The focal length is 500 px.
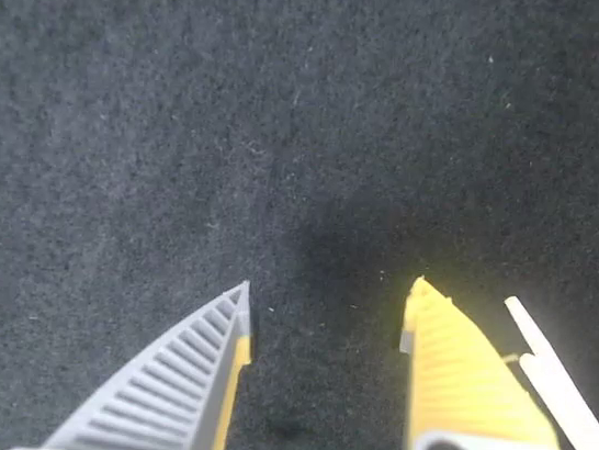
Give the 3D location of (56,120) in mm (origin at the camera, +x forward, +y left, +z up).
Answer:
(130, 63, 27)

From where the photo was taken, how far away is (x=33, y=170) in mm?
134

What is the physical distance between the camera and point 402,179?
0.14 m

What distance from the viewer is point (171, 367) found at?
0.305ft

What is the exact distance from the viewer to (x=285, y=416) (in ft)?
0.53

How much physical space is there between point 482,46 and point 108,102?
0.10 metres

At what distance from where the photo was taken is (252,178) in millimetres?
137

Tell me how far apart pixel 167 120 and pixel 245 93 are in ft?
0.07

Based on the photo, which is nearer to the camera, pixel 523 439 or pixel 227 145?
pixel 523 439

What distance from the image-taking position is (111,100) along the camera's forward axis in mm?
130

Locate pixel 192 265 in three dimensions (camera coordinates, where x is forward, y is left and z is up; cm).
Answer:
(14.4, 3.1, -1.2)

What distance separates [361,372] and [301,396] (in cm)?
2.1

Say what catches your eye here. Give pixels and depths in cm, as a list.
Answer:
- counter (298, 102): 13.2 cm

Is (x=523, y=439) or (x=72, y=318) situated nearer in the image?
(x=523, y=439)

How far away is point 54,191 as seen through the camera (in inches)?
5.33

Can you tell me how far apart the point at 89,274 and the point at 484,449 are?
4.41 inches

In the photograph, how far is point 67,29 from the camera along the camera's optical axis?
12.4 centimetres
